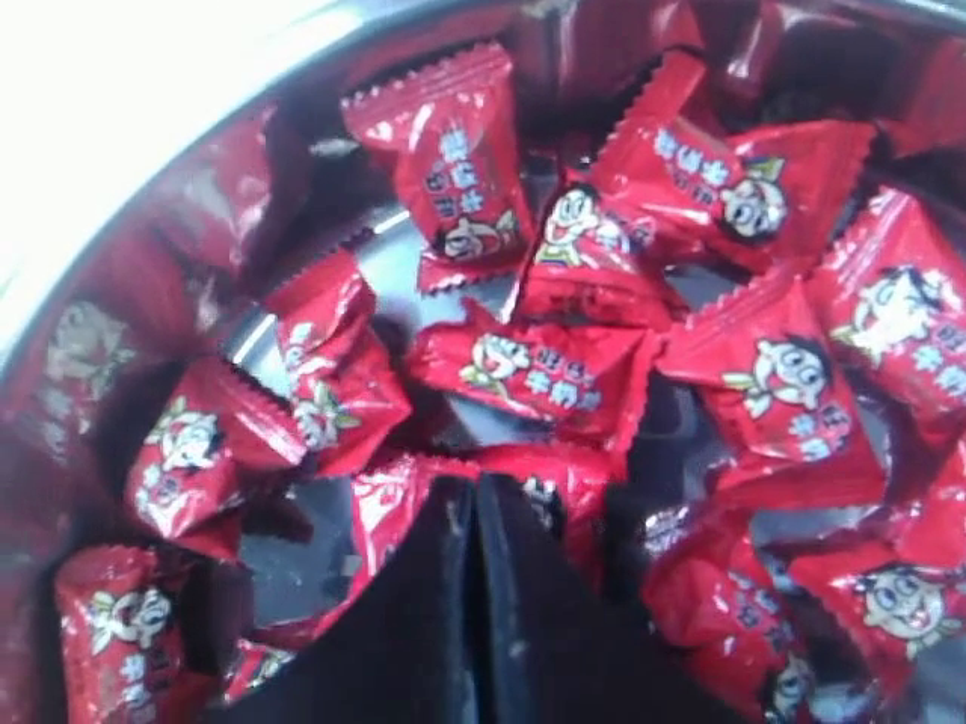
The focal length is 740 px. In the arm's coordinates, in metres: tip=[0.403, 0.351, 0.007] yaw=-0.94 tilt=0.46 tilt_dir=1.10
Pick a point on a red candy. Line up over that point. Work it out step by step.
Red candy: pixel (550, 478)
Spot straight below the gripper: (486, 518)
Offset right in the picture: about 0.011 m
Offset up in the picture: about 0.007 m
Picture right, in the arm's axes = (cos(yaw), sin(yaw)) = (cos(-0.94), sin(-0.94)) = (0.590, -0.808)
Picture up, in the arm's axes = (-sin(yaw), cos(yaw)) = (0.808, 0.590)
Move = offset right * picture right + offset up * picture up = 0.011 * (0.590, -0.808) + 0.007 * (0.808, 0.590) = (0.012, -0.005) m
Target = tip + move = (0.403, 0.351) + (0.012, -0.005) = (0.415, 0.346) m
Distance to move = sqrt(0.012^2 + (-0.005)^2) = 0.013 m
Lined up already (within 0.02 m)? 0.013 < 0.02, so yes
